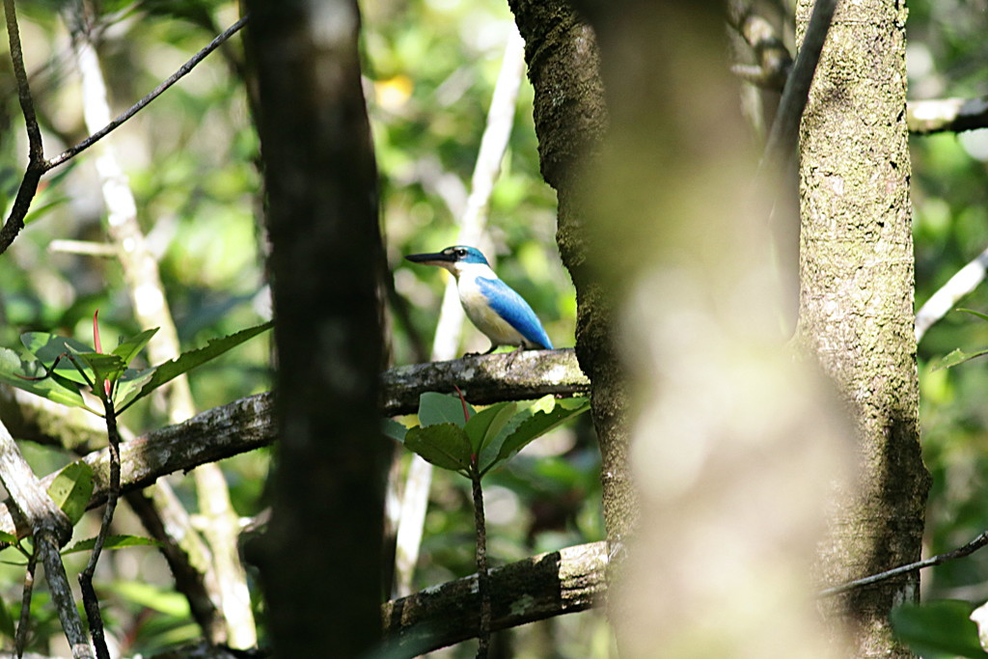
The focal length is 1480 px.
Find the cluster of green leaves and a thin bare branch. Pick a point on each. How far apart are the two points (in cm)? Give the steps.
Cluster of green leaves: at (480, 429), depth ≈ 134.4 cm
Thin bare branch: at (148, 98), depth ≈ 137.9 cm
Difference in the image plane ≈ 43.5 cm
Depth difference = 137.9 - 134.4 = 3.5 cm
Distance = √(difference in the image plane² + depth difference²) = √(43.5² + 3.5²) = 43.6 cm
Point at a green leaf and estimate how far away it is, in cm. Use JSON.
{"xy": [195, 359], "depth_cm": 144.9}
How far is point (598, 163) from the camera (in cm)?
126.0
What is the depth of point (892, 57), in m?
1.325
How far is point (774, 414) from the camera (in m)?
1.204
